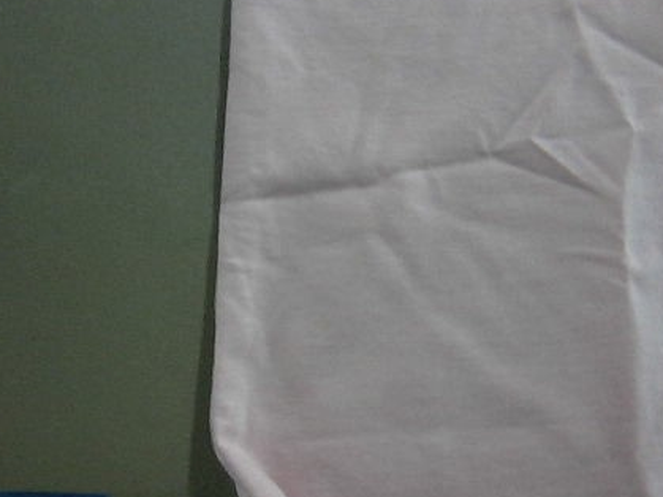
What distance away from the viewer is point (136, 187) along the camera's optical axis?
18.0 cm

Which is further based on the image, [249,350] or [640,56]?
[640,56]

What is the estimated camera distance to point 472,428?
18.1 centimetres

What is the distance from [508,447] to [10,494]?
11.8cm

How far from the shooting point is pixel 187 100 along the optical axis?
0.186 m

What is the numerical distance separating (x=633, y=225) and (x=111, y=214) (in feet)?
0.437

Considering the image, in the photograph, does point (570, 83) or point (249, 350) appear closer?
point (249, 350)

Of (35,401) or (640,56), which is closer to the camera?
(35,401)

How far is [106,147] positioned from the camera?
181 millimetres

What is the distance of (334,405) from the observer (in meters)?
0.177

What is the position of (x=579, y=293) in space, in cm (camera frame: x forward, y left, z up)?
(19.1, -6.3, -1.1)

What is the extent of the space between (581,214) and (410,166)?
0.046 metres

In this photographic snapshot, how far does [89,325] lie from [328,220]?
0.064m

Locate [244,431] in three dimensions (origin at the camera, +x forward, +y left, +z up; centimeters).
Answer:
(17.3, 2.1, -4.3)

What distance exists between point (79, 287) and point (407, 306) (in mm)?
80

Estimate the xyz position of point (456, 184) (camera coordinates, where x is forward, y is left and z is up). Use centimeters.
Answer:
(19.2, -3.2, 1.6)

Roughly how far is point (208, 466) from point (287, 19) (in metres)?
0.115

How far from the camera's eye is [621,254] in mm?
195

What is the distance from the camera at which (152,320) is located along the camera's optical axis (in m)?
0.175

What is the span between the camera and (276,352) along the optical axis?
178mm

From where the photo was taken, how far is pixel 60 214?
0.176 meters
